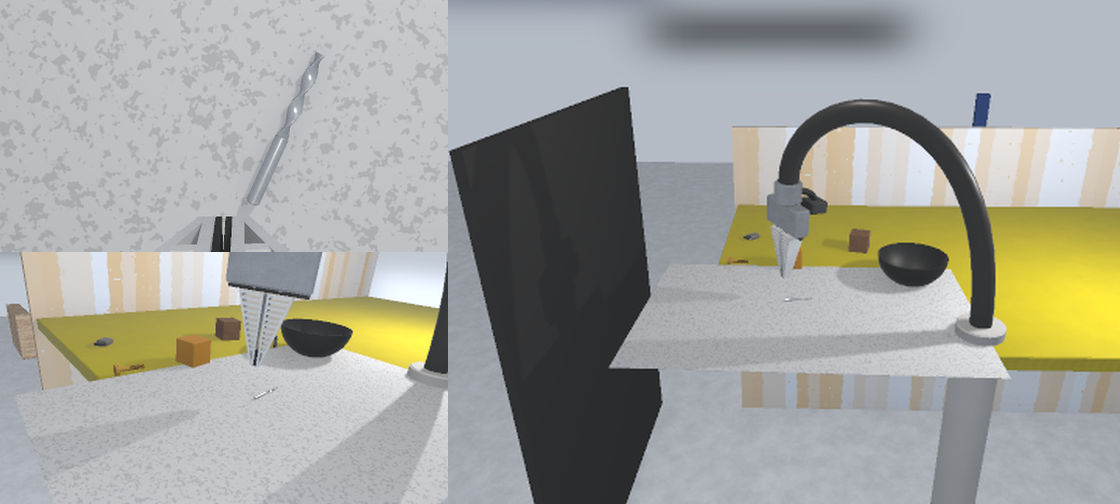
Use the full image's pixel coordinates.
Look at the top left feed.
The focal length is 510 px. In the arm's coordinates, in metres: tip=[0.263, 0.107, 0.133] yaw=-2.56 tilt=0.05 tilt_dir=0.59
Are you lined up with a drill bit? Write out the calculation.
Drill bit: pixel (283, 135)
Where the gripper would land: (236, 182)
Gap right in the picture ≈ 0.018 m
Gap up in the picture ≈ 0.018 m
Picture right, in the arm's axes = (cos(yaw), sin(yaw)) = (cos(-2.56), sin(-2.56)) = (-0.836, -0.549)
Picture up, in the arm's axes = (-sin(yaw), cos(yaw)) = (0.549, -0.836)
Move = gap right × picture right + gap up × picture up = 0.018 × (-0.836, -0.549) + 0.018 × (0.549, -0.836) = (-0.005, -0.025) m
Target = tip + move = (0.263, 0.107) + (-0.005, -0.025) = (0.258, 0.082) m
Distance to move = √((-0.005)² + (-0.025)²) = 0.025 m
Lined up (within 0.02 m)? 0.025 ≥ 0.02, so no
